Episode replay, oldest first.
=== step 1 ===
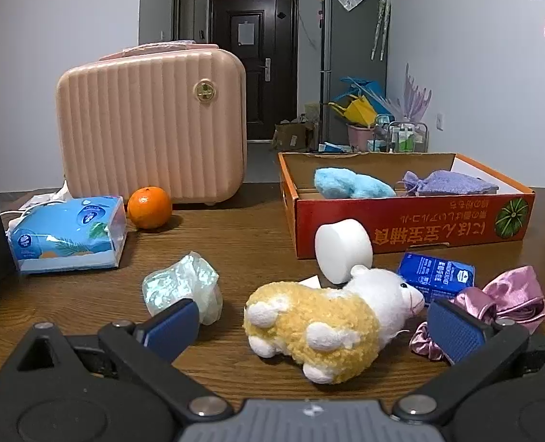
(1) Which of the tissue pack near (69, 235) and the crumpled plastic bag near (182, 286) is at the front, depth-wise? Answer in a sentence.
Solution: Pretty sure it's the crumpled plastic bag.
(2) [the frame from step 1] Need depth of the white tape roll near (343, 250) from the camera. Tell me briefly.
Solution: Around 31.7cm.
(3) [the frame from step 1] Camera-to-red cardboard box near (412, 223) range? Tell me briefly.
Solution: About 38.1cm.
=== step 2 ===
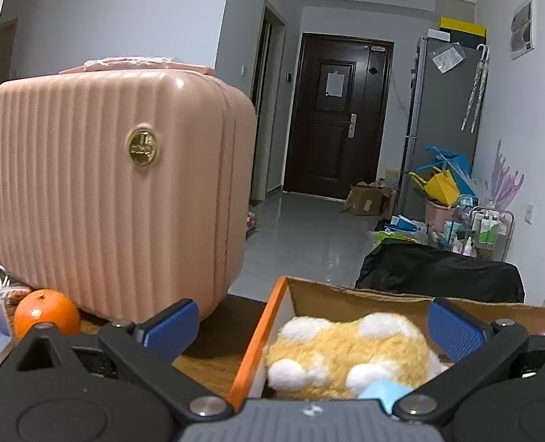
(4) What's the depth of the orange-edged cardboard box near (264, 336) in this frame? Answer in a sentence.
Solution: I'd say 22.5cm.
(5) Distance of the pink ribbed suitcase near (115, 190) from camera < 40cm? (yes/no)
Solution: Yes
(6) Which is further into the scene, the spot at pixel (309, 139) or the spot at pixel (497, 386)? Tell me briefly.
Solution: The spot at pixel (309, 139).
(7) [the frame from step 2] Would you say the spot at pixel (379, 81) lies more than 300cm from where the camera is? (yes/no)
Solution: Yes
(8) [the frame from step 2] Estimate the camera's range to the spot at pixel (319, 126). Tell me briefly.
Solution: Around 442.2cm.
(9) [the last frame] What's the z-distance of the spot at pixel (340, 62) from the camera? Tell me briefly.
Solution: 415.1cm.
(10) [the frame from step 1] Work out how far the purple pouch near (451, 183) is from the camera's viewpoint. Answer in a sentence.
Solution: I'd say 40.1cm.
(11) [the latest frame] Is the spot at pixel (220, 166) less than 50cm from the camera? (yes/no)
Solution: Yes
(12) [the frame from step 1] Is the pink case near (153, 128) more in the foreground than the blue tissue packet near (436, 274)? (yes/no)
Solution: No
